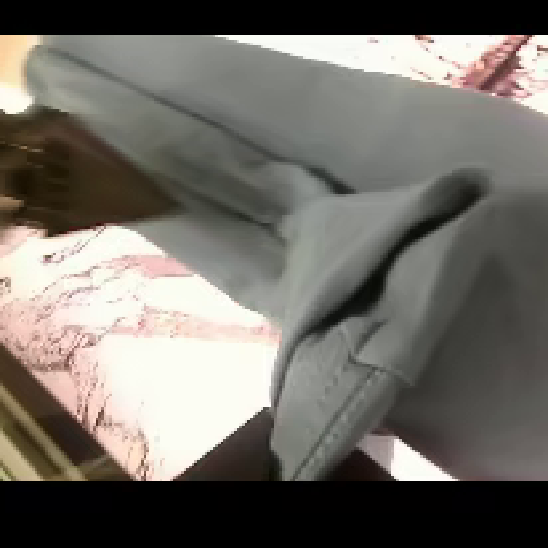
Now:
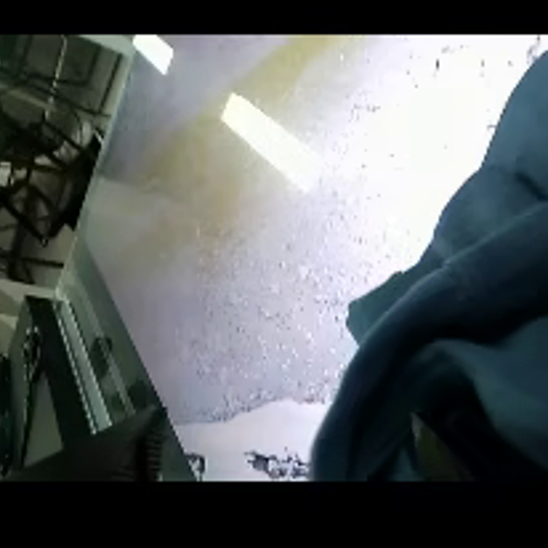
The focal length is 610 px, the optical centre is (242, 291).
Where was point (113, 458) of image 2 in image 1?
on the gripper
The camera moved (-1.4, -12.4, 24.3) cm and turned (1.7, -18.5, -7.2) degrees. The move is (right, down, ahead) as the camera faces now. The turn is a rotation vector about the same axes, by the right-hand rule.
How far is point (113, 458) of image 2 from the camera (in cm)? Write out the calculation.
Same point in image 1: it moves with the camera, so can't triangulate
Estimated depth ≈ 12.5 cm
